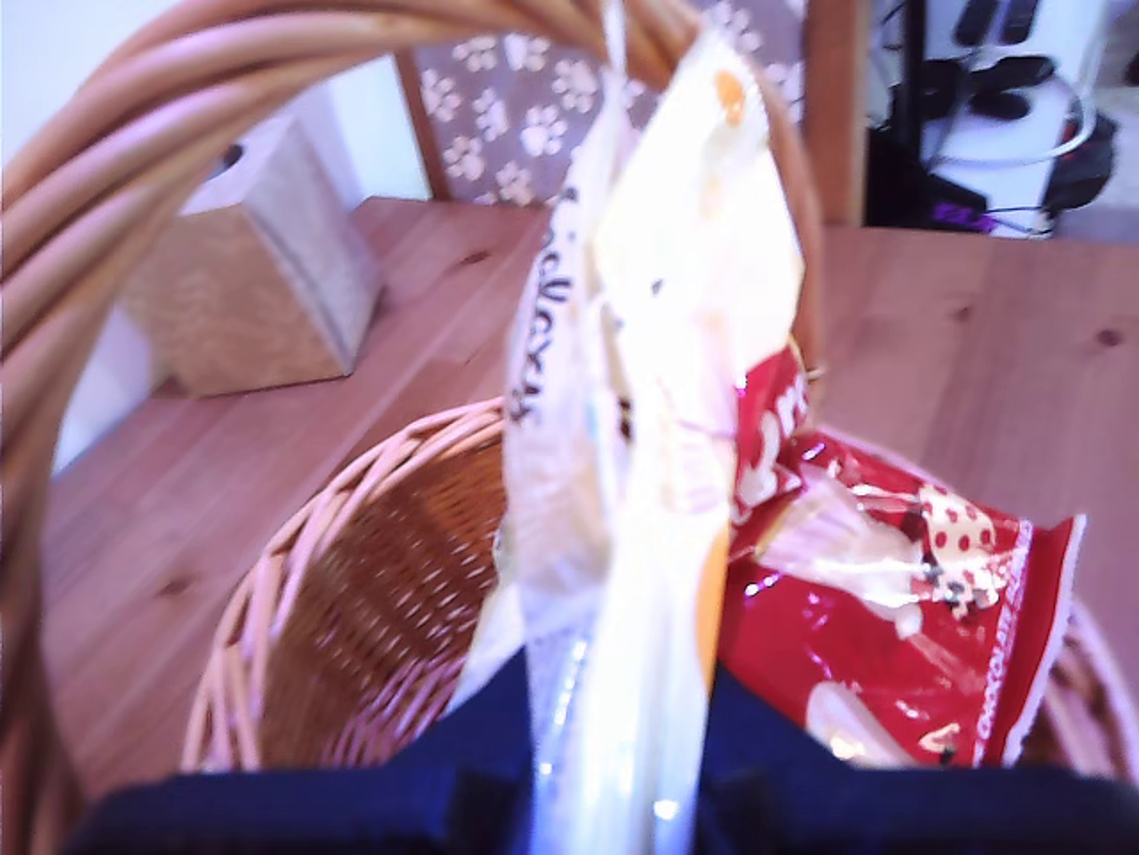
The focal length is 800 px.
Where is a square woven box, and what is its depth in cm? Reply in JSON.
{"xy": [250, 268], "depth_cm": 43.6}
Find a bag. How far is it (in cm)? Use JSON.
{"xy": [641, 428], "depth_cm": 9.1}
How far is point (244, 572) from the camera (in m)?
0.398
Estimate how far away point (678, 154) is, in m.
0.111
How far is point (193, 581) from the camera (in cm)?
40.2
